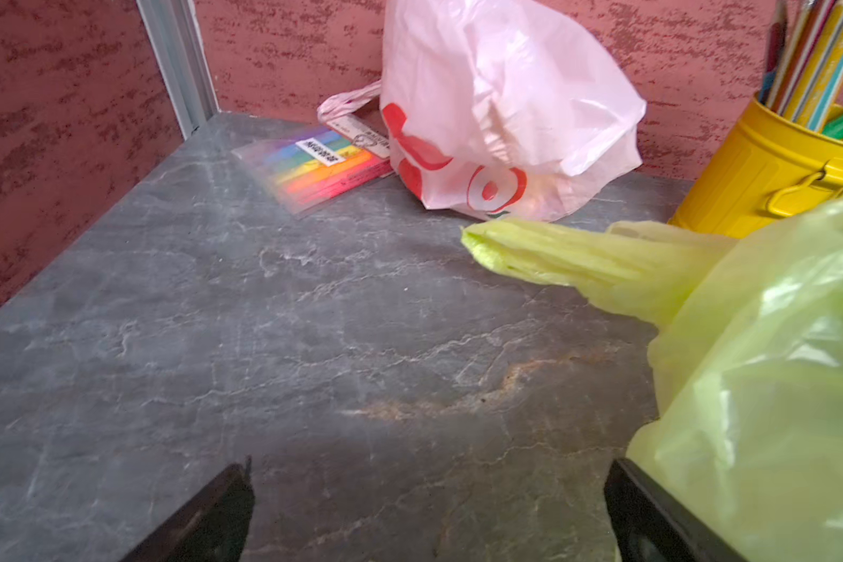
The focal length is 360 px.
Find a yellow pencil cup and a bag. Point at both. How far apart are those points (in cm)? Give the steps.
Yellow pencil cup: pixel (776, 168), depth ~ 24.8 cm
Bag: pixel (513, 106), depth ~ 14.3 cm
Difference in the image plane ~ 20.6 cm
Depth difference = 24.8 - 14.3 = 10.5 cm
Total distance = sqrt(difference in the image plane**2 + depth difference**2) = sqrt(20.6**2 + 10.5**2) = 23.1 cm
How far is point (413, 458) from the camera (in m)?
0.181
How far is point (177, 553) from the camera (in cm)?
6.9
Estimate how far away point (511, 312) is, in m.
0.253
